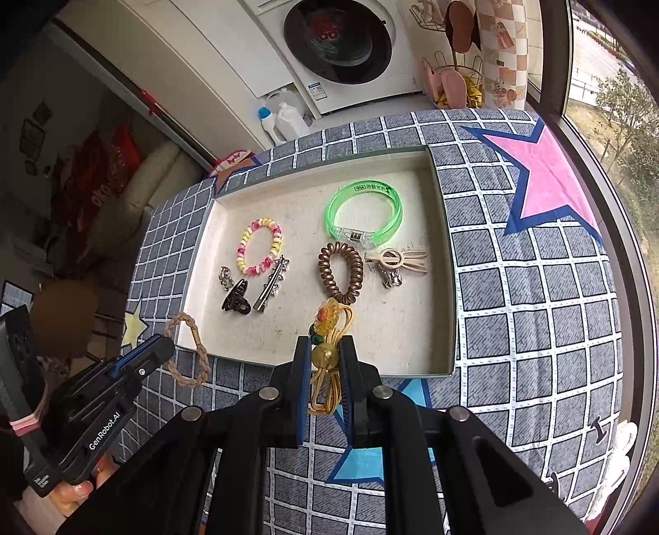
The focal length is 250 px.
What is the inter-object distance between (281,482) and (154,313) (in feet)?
1.081

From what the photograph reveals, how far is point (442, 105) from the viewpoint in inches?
35.34

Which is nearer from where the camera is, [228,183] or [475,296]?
[475,296]

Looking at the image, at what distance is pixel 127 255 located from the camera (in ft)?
4.124

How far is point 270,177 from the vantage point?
28.7cm

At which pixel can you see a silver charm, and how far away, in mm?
(393, 278), 210 mm

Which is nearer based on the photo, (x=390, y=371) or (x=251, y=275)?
(x=390, y=371)

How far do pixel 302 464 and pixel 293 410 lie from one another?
0.182 m

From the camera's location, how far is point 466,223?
8.04 inches

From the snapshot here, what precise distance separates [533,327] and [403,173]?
201 mm

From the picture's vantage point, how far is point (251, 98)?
104.8 centimetres

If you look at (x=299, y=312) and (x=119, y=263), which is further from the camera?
(x=119, y=263)

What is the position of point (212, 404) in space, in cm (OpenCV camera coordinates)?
(-13.0, 14.6, 25.3)

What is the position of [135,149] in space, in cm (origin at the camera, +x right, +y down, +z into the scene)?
(-116.0, -81.6, 109.2)

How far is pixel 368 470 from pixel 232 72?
4.903 feet

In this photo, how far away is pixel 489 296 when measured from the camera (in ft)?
0.580

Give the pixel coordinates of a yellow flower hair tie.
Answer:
[330,319]

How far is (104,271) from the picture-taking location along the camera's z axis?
1349 millimetres

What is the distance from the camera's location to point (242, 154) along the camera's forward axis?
1105 mm
